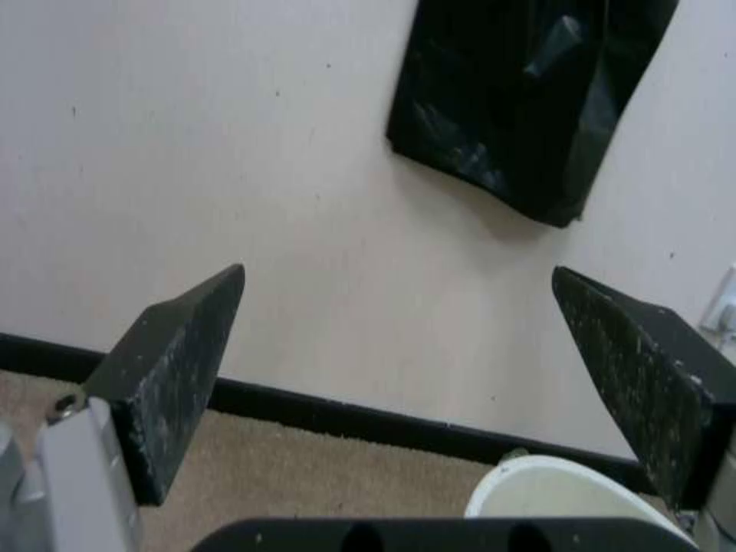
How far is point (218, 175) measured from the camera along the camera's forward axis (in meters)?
0.517

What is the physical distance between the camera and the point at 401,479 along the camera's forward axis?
0.655 meters

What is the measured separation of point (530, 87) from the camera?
442 mm

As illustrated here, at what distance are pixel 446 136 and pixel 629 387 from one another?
16.51 inches

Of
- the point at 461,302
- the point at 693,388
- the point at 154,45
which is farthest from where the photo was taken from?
the point at 461,302

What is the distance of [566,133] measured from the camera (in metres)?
0.457

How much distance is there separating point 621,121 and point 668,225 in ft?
0.510

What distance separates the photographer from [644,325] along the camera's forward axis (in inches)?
3.40

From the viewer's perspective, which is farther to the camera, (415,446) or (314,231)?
(415,446)

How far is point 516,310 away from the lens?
0.599m

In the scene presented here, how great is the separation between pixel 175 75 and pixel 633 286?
0.703m

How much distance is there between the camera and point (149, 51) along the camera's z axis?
45.8 centimetres

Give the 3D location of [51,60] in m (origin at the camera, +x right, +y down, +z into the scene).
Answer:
(-0.390, -0.202, 0.460)

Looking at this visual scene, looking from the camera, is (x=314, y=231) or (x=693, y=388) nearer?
(x=693, y=388)

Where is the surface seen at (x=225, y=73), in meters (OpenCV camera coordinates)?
(-0.177, -0.194, 0.470)

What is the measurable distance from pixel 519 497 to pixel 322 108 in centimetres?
40.2

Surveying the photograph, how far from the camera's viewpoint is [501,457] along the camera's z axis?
2.321ft

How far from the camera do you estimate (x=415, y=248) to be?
56.0 centimetres

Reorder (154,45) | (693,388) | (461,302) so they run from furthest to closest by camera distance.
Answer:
(461,302), (154,45), (693,388)

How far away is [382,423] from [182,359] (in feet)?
2.059

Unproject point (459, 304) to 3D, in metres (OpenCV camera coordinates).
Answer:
(0.150, 0.032, 0.596)

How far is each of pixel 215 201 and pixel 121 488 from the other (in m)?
0.502
